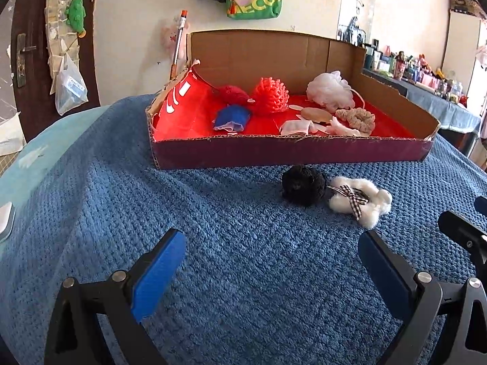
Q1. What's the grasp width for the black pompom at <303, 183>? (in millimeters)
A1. 36 mm.

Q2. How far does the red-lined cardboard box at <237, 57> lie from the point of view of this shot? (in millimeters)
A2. 358 mm.

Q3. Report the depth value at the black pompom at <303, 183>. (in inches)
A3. 6.5 in.

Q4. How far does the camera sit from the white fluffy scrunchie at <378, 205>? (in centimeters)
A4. 16.3 cm.

